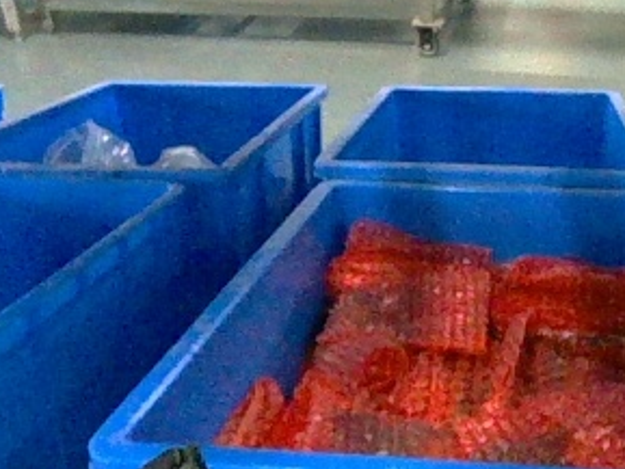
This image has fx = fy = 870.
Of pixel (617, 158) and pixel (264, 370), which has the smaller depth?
pixel (264, 370)
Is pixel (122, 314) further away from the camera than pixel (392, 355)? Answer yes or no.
yes
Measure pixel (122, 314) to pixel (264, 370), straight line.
~17.3 centimeters
